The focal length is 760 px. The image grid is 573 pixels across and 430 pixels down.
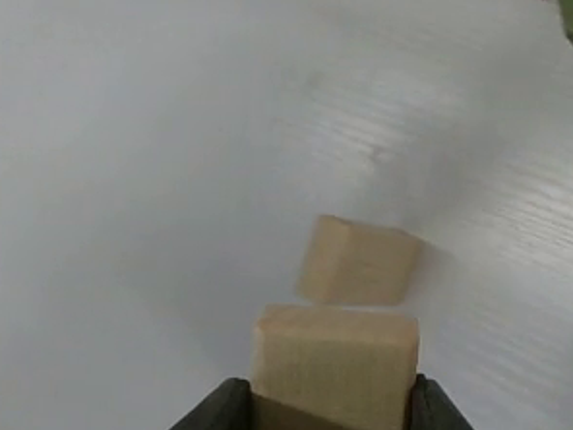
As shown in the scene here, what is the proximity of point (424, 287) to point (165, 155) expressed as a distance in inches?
5.90

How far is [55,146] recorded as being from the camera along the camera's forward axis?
1.389 feet

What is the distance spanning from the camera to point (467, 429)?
4.25 inches

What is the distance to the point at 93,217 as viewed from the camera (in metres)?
0.402

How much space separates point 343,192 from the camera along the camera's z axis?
1.063ft

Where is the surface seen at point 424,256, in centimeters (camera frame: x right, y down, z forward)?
(5.5, 1.7, 30.1)

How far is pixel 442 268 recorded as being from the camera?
0.972 ft

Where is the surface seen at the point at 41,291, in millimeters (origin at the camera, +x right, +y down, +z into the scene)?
(-131, 42, 419)

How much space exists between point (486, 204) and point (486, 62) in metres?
0.055

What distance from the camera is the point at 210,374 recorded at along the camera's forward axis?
353 millimetres

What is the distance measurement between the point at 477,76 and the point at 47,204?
0.242 meters

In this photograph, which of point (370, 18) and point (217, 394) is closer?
point (217, 394)

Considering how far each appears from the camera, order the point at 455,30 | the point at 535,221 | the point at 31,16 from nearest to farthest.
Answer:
1. the point at 535,221
2. the point at 455,30
3. the point at 31,16

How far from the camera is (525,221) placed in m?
0.280

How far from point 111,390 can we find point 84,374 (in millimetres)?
20

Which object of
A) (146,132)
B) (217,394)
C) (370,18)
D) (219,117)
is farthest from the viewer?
(146,132)

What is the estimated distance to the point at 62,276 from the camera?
41.1cm

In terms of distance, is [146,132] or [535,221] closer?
[535,221]

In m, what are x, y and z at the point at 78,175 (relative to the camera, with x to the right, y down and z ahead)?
(-0.107, -0.020, 0.411)

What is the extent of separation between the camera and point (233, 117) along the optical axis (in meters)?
0.360

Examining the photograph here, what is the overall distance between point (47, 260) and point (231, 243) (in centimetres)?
12.2

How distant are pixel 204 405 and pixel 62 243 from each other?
309mm

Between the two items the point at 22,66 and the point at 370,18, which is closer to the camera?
the point at 370,18
